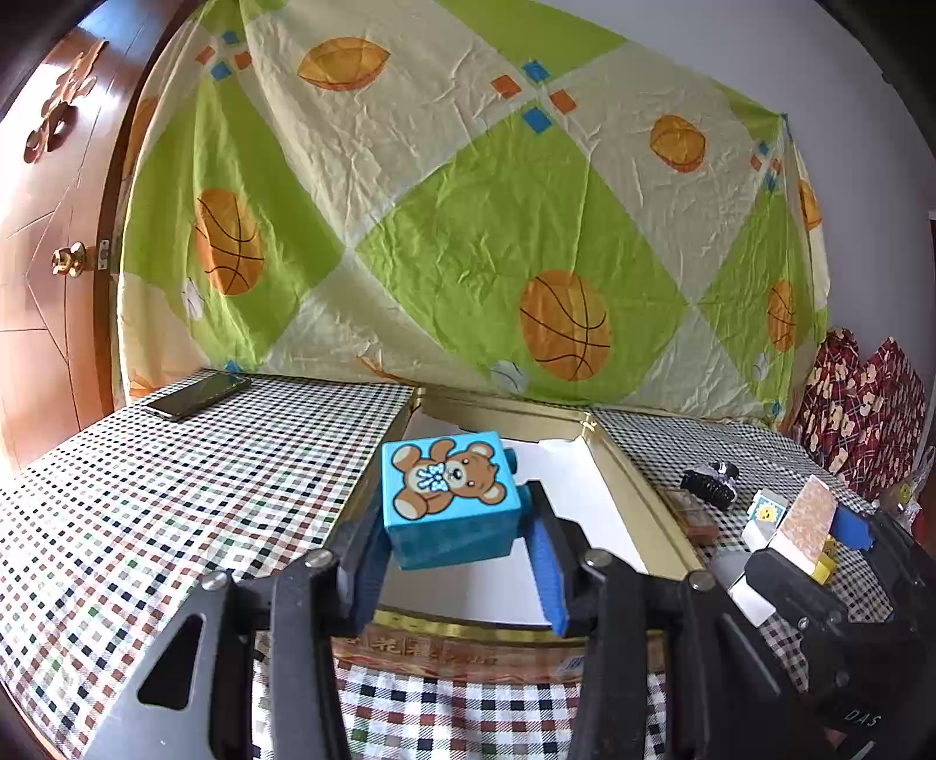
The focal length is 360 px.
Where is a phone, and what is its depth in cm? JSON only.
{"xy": [174, 407], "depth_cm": 32.6}
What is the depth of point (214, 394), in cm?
37.8
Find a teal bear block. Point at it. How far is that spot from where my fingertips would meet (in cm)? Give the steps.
Where the fingertips would meet: pixel (457, 492), depth ≈ 13.1 cm
Teal bear block: pixel (450, 491), depth ≈ 9.8 cm
Ahead = object depth − fingertip depth = 9.8 − 13.1 = -3.3 cm
Right of the fingertips ≈ -0.2 cm
Down from the fingertips ≈ -0.9 cm
Straight-line distance = √(ahead² + right² + down²) = √((-3.3)² + (-0.2)² + (-0.9)²) = 3.4 cm
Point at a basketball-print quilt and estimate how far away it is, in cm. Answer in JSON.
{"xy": [492, 196], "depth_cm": 42.6}
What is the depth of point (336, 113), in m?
0.359
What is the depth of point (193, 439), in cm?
28.7
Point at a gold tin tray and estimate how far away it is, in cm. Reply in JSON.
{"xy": [408, 642], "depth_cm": 11.8}
